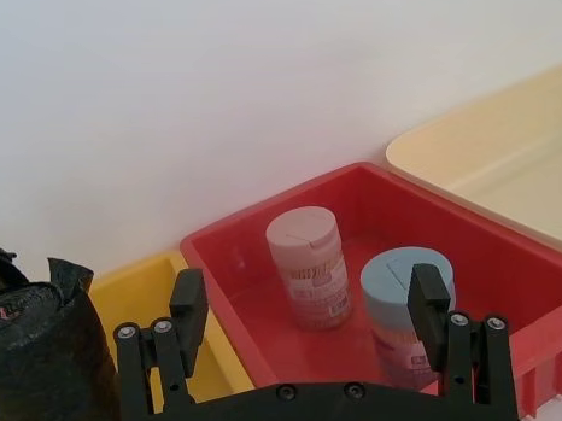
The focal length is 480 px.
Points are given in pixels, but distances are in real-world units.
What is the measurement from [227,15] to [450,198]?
212mm

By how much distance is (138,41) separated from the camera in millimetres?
337

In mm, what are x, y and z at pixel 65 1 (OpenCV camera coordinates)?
(-136, -132, 311)

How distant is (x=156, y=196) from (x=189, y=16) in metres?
0.133

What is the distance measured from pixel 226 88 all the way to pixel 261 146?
0.055m

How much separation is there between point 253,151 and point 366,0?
158 millimetres

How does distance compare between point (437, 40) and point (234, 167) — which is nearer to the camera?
point (234, 167)

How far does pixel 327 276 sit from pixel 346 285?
2.9 centimetres

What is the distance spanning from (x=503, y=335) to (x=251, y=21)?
0.306m

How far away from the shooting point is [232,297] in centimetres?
41.7

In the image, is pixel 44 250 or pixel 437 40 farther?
pixel 437 40

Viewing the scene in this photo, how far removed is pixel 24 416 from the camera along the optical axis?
15.7cm

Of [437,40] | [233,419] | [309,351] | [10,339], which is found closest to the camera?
[233,419]

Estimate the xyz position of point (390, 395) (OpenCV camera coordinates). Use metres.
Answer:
(0.027, 0.045, 0.112)

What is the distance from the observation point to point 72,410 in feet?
0.539

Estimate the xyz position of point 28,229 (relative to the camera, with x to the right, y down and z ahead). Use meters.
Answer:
(-0.178, 0.014, 0.338)

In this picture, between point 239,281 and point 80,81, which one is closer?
point 80,81

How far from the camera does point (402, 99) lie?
0.452 metres

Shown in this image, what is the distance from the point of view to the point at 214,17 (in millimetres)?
356

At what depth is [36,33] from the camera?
308mm

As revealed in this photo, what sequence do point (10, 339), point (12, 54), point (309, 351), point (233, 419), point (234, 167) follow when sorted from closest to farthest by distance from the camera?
1. point (233, 419)
2. point (10, 339)
3. point (12, 54)
4. point (309, 351)
5. point (234, 167)

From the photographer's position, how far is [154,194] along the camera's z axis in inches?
14.59

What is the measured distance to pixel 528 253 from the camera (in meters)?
0.276
